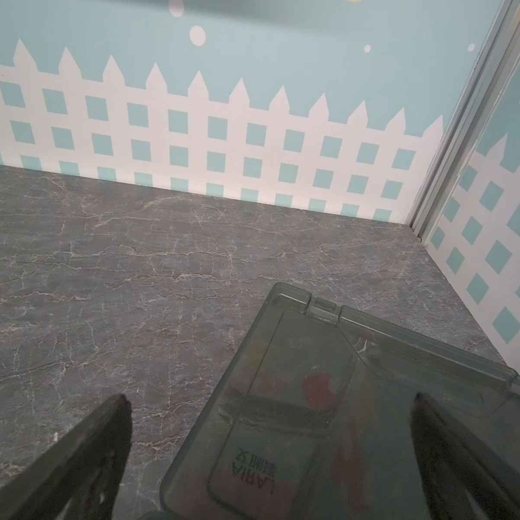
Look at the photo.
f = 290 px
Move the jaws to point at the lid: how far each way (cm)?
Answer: Needs 2.1 cm to the right and 11.2 cm down to point at the lid.
